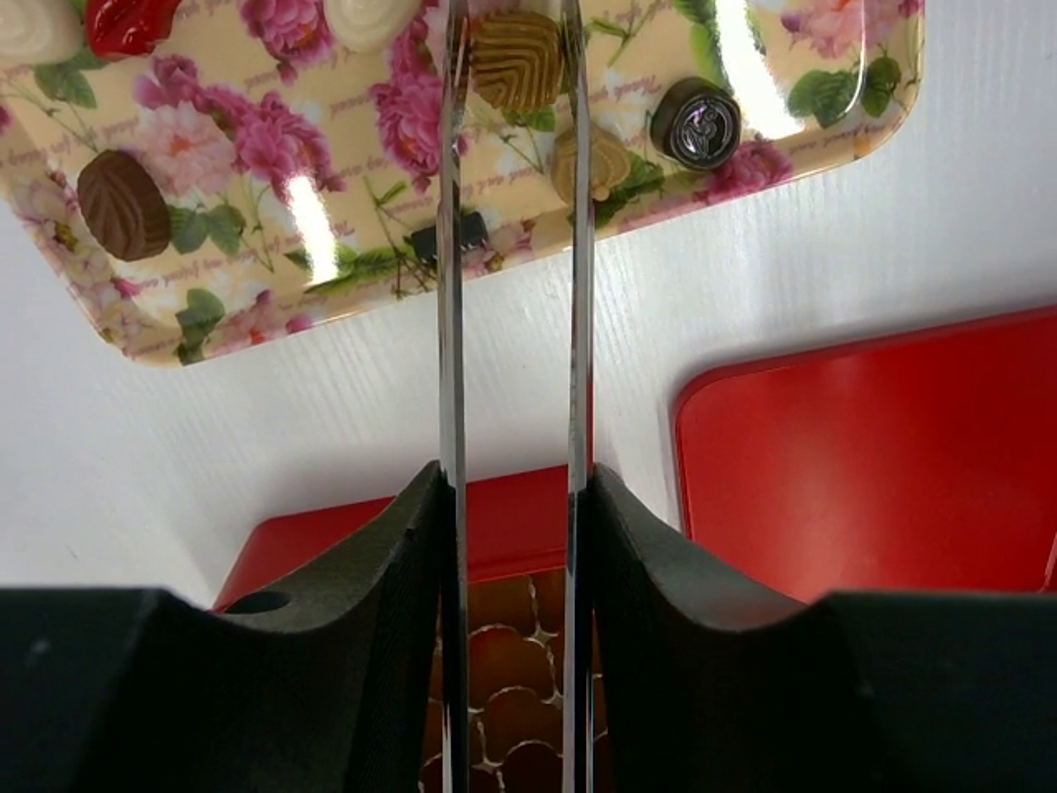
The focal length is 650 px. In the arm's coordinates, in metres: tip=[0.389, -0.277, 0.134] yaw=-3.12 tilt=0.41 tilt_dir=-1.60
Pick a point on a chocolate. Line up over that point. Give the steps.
Chocolate: pixel (123, 205)
Spot straight below the gripper: (510, 312)
Offset right in the image ~ -0.128 m
Offset up in the image ~ 0.045 m
Image right, in the arm's axes = (cos(yaw), sin(yaw)) = (cos(-3.12), sin(-3.12)) = (-1.000, -0.022)
Image up, in the arm's axes = (-sin(yaw), cos(yaw)) = (0.022, -1.000)
Move = offset right * image right + offset up * image up = -0.128 * (-1.000, -0.022) + 0.045 * (0.022, -1.000) = (0.129, -0.042) m
Goal = tip + move = (0.389, -0.277) + (0.129, -0.042) = (0.518, -0.319) m
Distance to move = sqrt(0.129**2 + (-0.042)**2) = 0.136 m
Lined up before the move (within 0.02 m)? 0.136 >= 0.02, so no
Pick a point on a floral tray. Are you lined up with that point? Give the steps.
Floral tray: pixel (288, 147)
Spot straight below the gripper: (510, 312)
Offset right in the image ~ -0.075 m
Offset up in the image ~ 0.062 m
Image right, in the arm's axes = (cos(yaw), sin(yaw)) = (cos(-3.12), sin(-3.12)) = (-1.000, -0.022)
Image up, in the arm's axes = (-sin(yaw), cos(yaw)) = (0.022, -1.000)
Move = offset right * image right + offset up * image up = -0.075 * (-1.000, -0.022) + 0.062 * (0.022, -1.000) = (0.076, -0.060) m
Goal = tip + move = (0.389, -0.277) + (0.076, -0.060) = (0.465, -0.337) m
Distance to move = sqrt(0.076**2 + (-0.060)**2) = 0.097 m
Lined up (within 0.02 m)? 0.097 >= 0.02, so no
